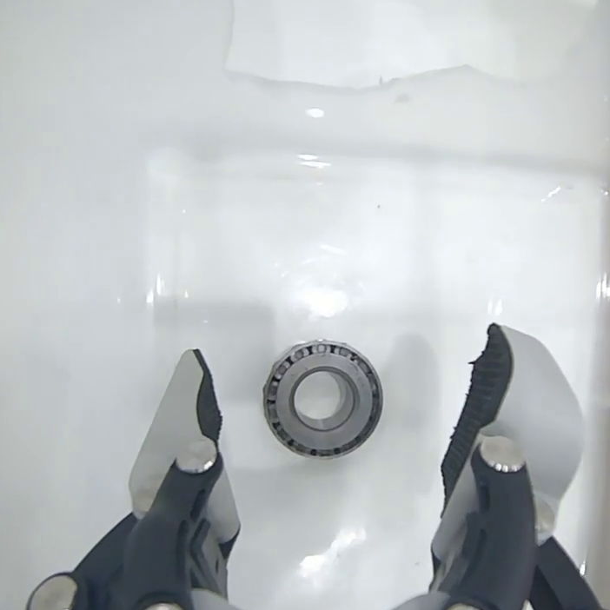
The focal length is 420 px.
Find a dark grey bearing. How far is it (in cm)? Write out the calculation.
Pixel: (341, 427)
Edges: (263, 399), (381, 399)
Apparent size = 381 - 263 = 118 px
Real size: about 3.8 cm
Depth = focal length * real size / apparent size = 420 * 3.8 / 118 = 13.5 cm
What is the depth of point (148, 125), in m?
0.132
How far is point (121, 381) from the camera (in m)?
0.136
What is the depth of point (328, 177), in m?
0.141
